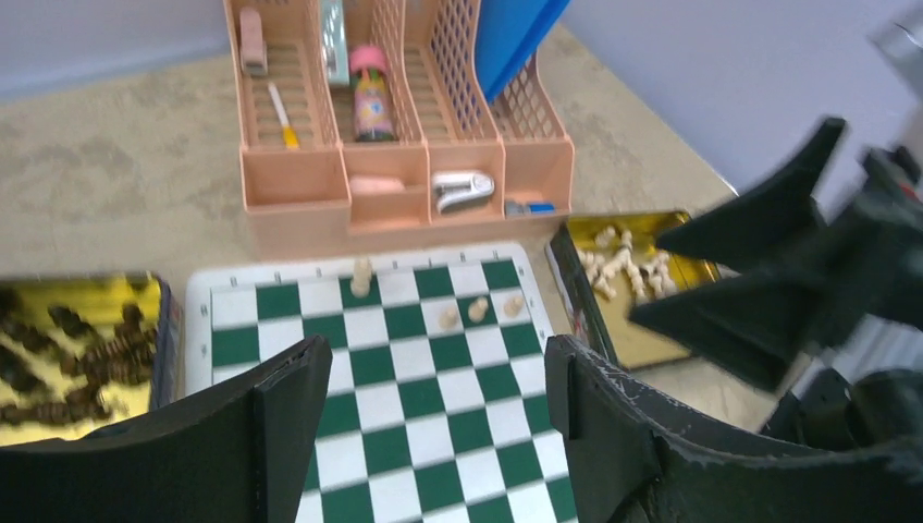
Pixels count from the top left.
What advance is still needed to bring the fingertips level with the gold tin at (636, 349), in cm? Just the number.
18.7
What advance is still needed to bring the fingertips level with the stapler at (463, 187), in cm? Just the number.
30.4
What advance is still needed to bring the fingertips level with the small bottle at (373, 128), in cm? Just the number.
36.1
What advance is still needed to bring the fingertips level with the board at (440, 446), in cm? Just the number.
7.4
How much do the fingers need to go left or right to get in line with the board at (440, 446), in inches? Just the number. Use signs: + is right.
-0.6
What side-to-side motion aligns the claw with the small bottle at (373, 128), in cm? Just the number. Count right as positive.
-9.2
